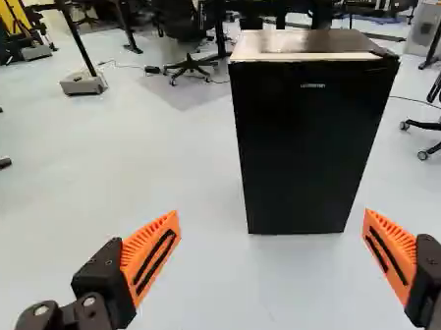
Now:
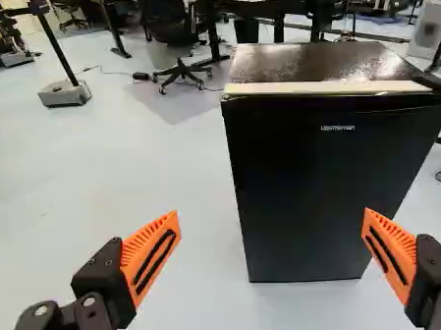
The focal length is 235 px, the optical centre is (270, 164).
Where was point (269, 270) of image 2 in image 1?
[267, 223]
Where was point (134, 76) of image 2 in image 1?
[145, 69]
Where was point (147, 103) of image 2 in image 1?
[158, 93]
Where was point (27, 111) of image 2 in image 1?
[49, 99]
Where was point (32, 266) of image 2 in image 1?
[64, 220]
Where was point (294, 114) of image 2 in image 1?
[280, 75]
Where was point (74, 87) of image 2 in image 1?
[93, 78]
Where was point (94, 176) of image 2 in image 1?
[114, 152]
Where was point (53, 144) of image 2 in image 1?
[75, 127]
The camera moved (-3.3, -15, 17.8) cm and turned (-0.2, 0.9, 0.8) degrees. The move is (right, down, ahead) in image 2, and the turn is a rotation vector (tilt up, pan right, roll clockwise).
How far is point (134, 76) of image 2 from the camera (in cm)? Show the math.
In image 1: (145, 69)
Lens distortion: small
Corrected for the turn = (145, 69) rotated by (0.2, -0.9, -0.8) degrees = (139, 69)
Parallax in y = 69 − 76 = -7 px, too small to triangulate
Estimated depth ≈ 267.9 cm
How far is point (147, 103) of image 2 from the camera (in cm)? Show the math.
In image 1: (158, 93)
Lens distortion: small
Corrected for the turn = (158, 93) rotated by (0.2, -0.9, -0.8) degrees = (152, 93)
Parallax in y = 93 − 103 = -10 px
Pixels from centre = 93 − 164 = -71 px
Depth = (focal length × move down − pixels from centre × move ahead) / parallax = (235 × (-15) − (-71) × 17.8) / (-10) = (-3525 − (-1263.8)) / (-10) = -2261.2 / (-10) = 226.1 cm
